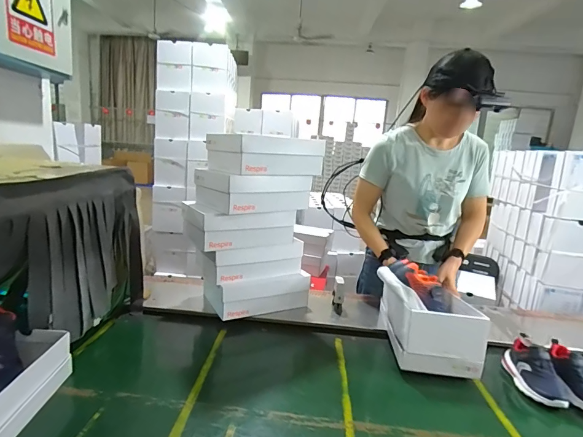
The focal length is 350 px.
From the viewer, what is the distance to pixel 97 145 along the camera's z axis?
2198mm

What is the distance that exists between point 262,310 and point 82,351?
1.730 ft

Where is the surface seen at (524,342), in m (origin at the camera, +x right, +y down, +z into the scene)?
(0.629, 0.337, 0.989)

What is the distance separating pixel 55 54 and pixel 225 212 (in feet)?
4.787

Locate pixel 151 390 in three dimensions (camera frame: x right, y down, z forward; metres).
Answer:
(-0.478, 0.587, 1.170)

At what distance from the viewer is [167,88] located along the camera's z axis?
238.0 cm

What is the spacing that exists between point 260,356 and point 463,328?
2.048ft

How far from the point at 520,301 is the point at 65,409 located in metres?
1.829

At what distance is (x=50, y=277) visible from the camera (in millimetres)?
772

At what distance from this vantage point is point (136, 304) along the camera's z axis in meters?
1.124

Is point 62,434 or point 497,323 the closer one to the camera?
point 62,434

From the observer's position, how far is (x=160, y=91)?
2.409m

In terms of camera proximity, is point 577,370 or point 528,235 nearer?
point 577,370

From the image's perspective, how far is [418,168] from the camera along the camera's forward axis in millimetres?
1237

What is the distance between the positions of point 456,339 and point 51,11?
2.225 meters

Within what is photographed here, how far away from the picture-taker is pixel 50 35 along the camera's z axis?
168.4cm

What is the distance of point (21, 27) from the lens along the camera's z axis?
59.18 inches

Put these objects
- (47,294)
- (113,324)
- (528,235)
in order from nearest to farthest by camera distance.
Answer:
(47,294) < (113,324) < (528,235)

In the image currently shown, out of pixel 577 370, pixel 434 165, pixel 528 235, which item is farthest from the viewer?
pixel 528 235

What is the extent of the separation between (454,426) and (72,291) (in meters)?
1.012

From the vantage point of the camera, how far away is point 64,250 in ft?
2.612

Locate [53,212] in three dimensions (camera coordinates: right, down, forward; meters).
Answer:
(-0.527, -0.014, 0.751)

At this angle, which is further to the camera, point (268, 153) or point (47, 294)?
point (268, 153)
